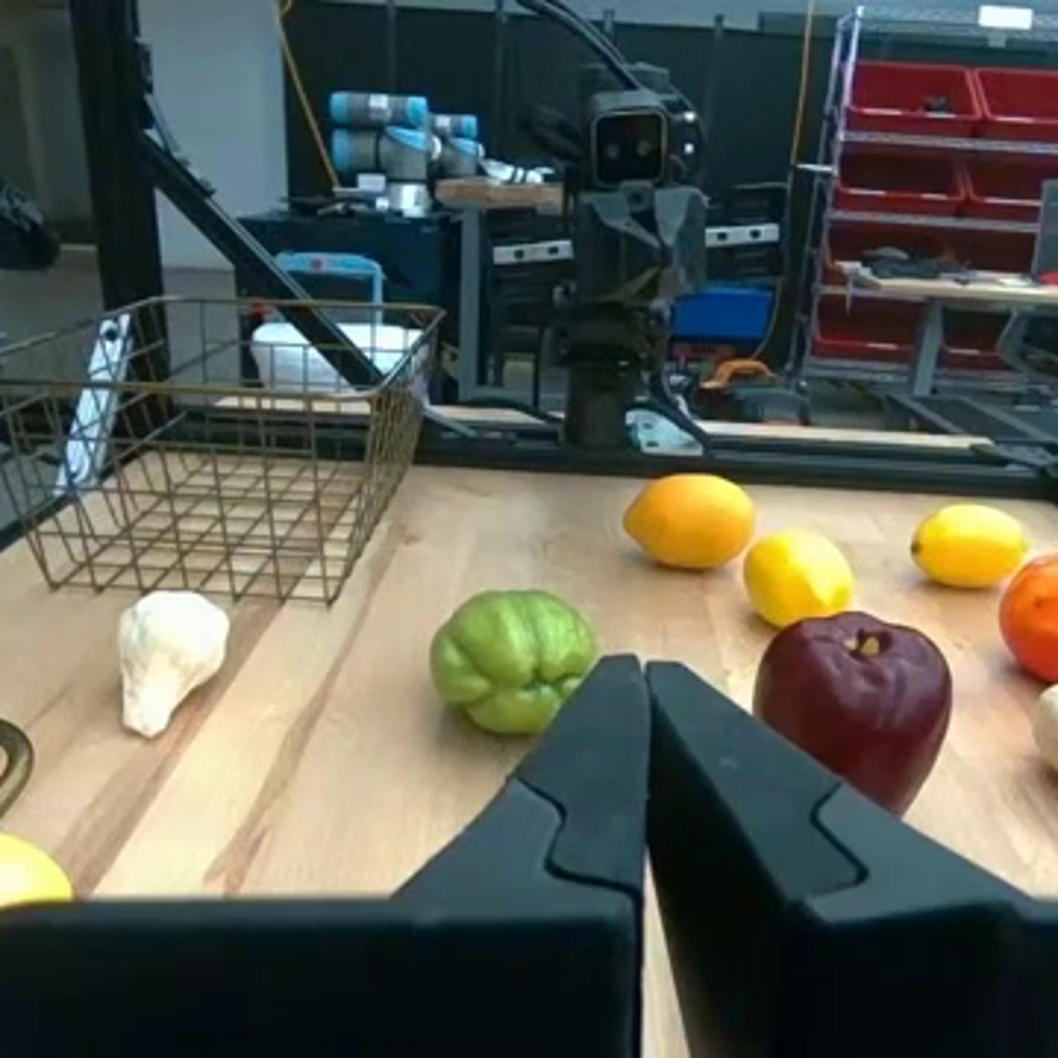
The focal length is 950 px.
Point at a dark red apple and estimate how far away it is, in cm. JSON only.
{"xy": [856, 674], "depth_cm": 33.1}
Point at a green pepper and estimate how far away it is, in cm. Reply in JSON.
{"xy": [515, 648], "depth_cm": 38.7}
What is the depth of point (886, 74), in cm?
368.2
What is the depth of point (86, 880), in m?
0.321
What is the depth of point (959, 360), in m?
3.587
